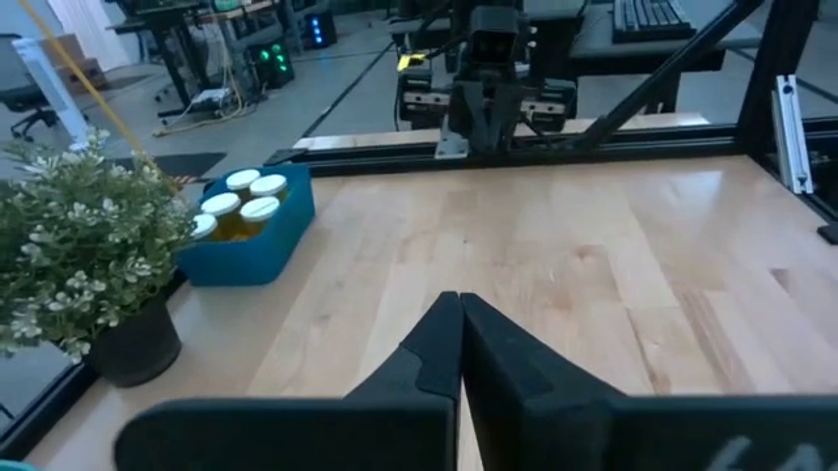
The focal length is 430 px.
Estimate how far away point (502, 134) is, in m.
0.45
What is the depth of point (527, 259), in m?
0.46
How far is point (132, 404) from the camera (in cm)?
36.6
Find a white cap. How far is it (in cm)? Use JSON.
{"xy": [259, 208], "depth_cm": 49.0}
